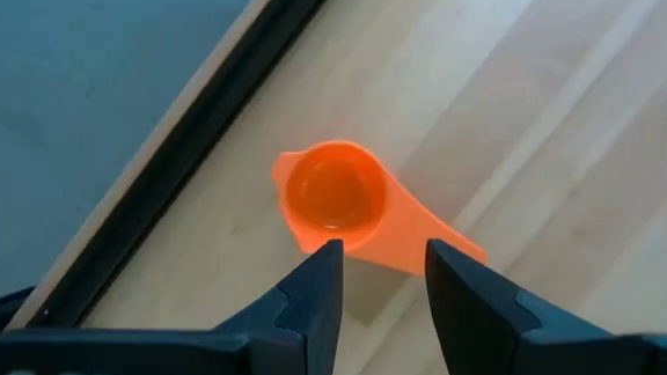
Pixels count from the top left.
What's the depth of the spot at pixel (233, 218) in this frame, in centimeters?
23.6 cm.

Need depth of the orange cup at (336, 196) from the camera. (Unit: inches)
8.9 in.

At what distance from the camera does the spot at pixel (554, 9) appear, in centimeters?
22.3 cm.

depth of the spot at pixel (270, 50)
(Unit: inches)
9.0 in.

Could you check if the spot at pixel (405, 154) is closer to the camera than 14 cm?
No.

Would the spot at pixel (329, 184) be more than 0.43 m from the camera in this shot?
No.

